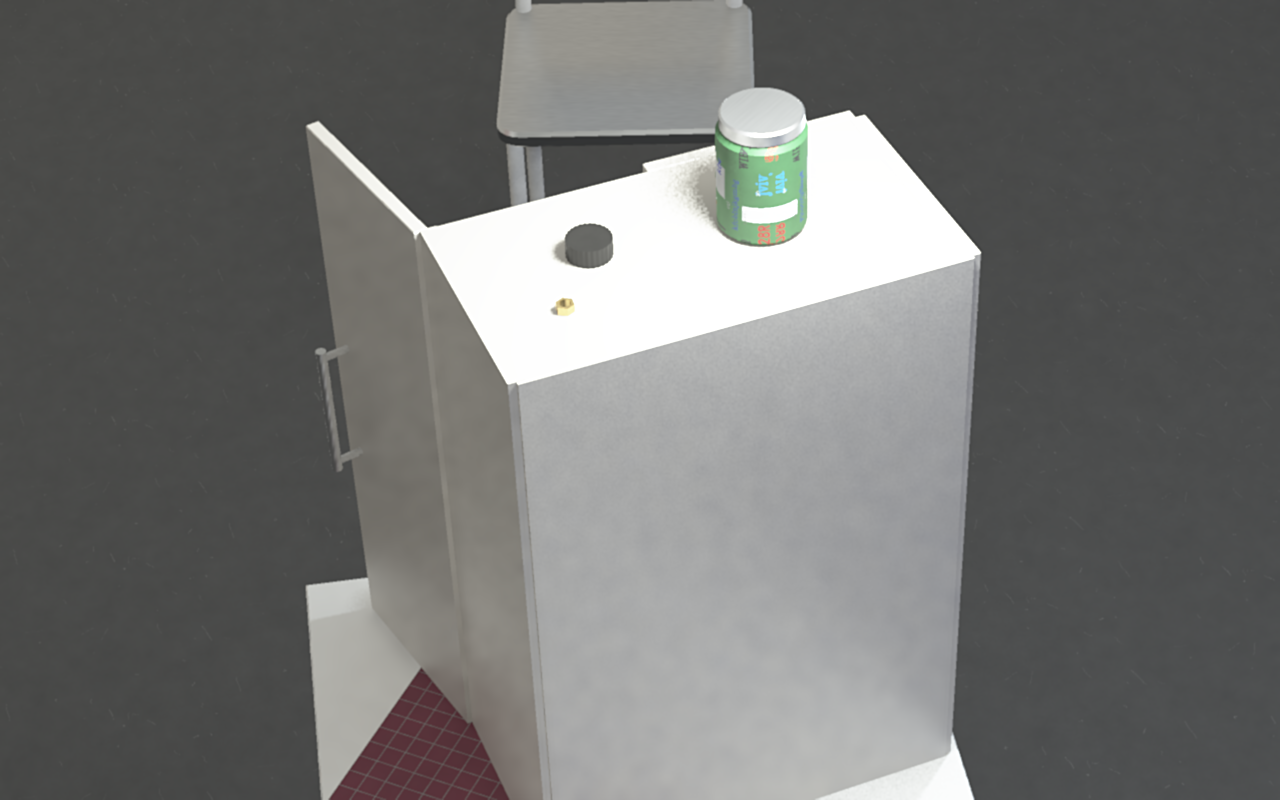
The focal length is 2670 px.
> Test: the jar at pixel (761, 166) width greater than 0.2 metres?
no
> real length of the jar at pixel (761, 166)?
0.14 metres
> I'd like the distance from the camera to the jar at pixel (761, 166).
2.37 metres
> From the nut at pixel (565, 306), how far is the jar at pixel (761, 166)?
0.21 metres
